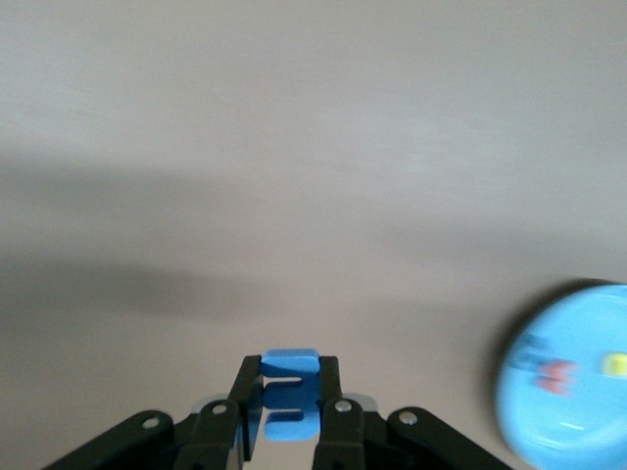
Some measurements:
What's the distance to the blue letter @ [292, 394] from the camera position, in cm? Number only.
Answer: 14.7
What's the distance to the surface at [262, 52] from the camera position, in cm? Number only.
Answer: 28.3
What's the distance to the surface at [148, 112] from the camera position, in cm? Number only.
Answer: 28.2
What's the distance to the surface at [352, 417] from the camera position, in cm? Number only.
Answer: 11.0
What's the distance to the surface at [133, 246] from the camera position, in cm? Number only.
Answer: 30.0
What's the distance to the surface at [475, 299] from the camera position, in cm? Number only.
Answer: 34.1
